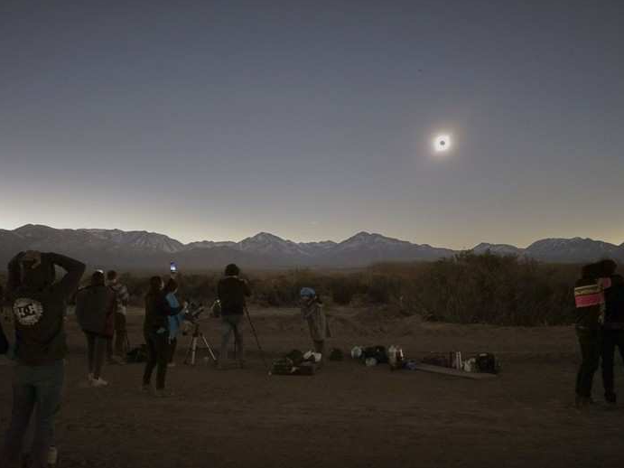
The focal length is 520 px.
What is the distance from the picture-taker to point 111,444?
20.5 ft

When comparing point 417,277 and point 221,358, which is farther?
point 417,277

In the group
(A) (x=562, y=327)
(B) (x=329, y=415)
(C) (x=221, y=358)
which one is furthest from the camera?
(A) (x=562, y=327)

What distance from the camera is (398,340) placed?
52.5ft

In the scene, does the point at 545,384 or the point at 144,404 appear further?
the point at 545,384

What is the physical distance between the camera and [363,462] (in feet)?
18.5

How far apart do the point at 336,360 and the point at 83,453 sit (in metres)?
7.69

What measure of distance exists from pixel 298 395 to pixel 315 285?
2108cm

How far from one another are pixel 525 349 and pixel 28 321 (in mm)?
12439

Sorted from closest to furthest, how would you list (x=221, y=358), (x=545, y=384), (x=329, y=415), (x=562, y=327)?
1. (x=329, y=415)
2. (x=545, y=384)
3. (x=221, y=358)
4. (x=562, y=327)

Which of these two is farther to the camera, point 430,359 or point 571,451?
point 430,359

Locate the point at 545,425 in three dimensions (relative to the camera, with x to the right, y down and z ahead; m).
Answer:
(3.16, 2.58, 7.02)

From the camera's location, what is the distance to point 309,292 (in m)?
11.9

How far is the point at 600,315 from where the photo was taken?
7.89 metres

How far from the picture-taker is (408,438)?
6443 mm

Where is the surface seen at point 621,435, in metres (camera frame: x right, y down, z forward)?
(3.89, 2.53, 6.53)

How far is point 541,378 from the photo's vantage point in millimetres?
10586

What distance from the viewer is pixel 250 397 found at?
8851mm

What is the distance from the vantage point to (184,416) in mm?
7552

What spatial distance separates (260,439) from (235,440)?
0.31 meters

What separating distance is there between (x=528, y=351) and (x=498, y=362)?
76.8 inches

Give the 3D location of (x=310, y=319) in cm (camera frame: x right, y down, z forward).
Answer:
(-4, 196, 1192)

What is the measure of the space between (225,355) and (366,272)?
27.6 meters
